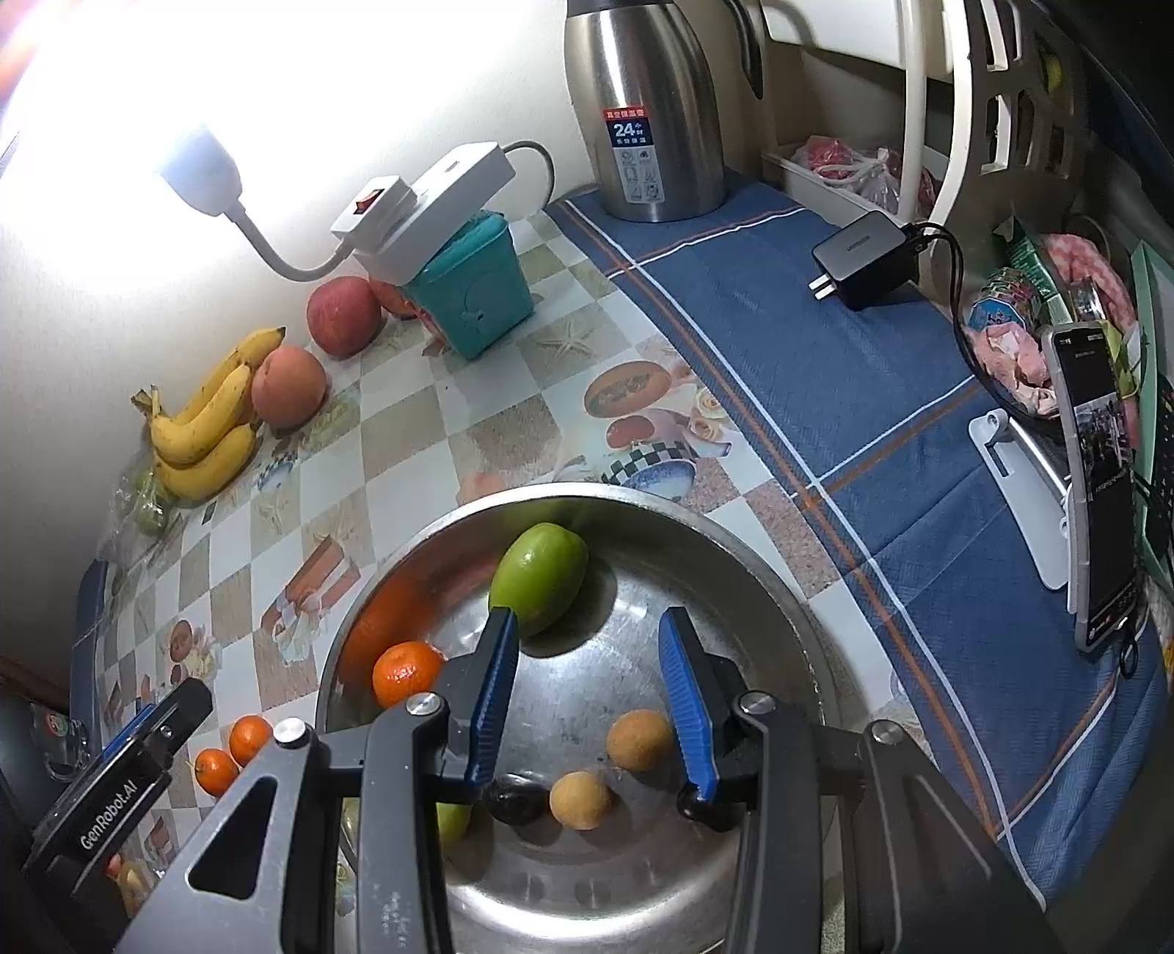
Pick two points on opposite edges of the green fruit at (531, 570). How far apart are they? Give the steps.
Physical size ≈ 3.8 cm
Opposite edges: (508, 547), (569, 608)
Apparent size = √((569 - 508)² + (608 - 547)²) = 86 px
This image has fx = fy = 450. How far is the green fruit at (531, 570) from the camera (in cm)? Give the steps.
Distance from the camera = focal length · physical size / apparent size = 450 · 3.8 / 86 = 19.9 cm
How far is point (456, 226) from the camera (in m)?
0.238
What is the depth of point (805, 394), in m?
0.233
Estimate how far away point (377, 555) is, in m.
0.254
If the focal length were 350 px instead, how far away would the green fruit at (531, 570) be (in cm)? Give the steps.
Distance from the camera = focal length · physical size / apparent size = 350 · 3.8 / 86 = 15.5 cm
